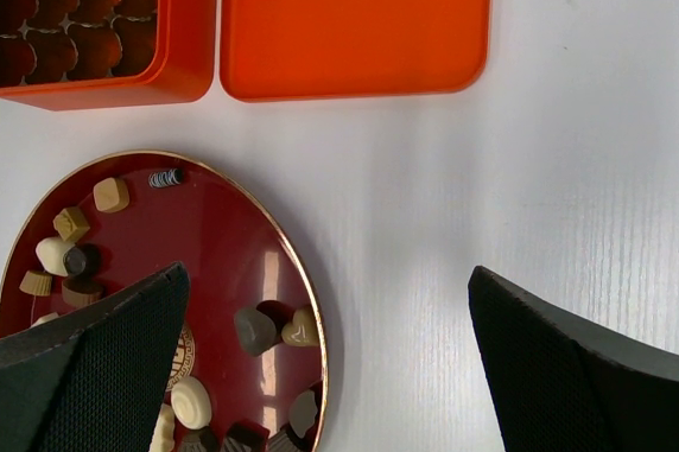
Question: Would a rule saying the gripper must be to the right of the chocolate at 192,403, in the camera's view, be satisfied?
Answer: yes

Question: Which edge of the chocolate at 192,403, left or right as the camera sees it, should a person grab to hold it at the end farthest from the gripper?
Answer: left

